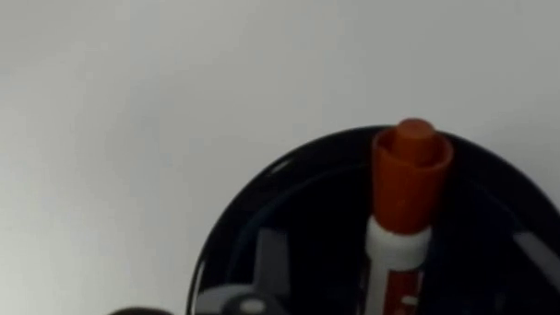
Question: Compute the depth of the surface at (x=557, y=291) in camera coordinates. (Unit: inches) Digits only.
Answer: 5.4

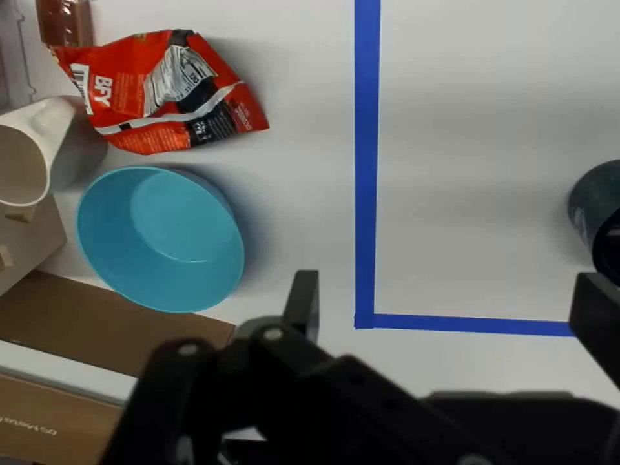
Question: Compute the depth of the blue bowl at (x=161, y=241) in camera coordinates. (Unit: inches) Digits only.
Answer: 23.0

